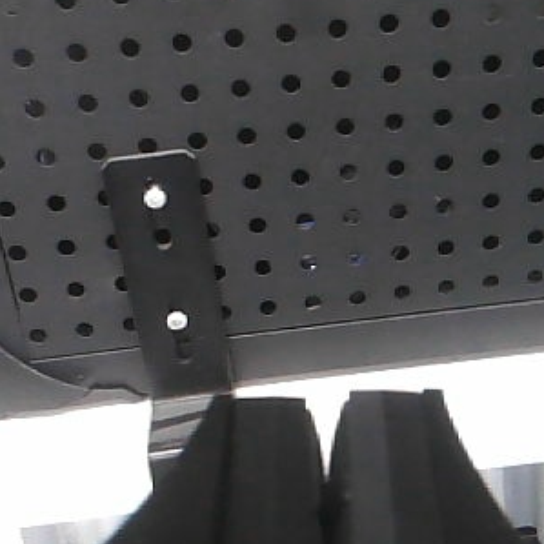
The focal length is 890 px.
Tell me the distance from the camera to the bracket at pixel (153, 190). Answer in a sentence. From the viewpoint of this photo, the bracket at pixel (153, 190) is 29 centimeters away.
Does the bracket at pixel (153, 190) fit in 1 centimeter of space side to side? Write 1 for yes and 0 for no. 0
